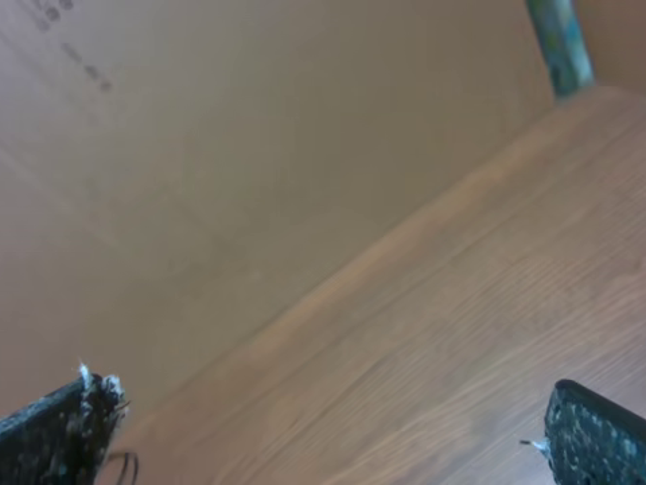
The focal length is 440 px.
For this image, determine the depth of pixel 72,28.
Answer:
60.3 cm
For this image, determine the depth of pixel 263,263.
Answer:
85.4 cm
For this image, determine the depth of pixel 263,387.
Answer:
79.1 cm
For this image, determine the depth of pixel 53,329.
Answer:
82.8 cm
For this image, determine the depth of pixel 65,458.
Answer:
7.8 cm
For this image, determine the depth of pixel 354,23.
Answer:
67.5 cm
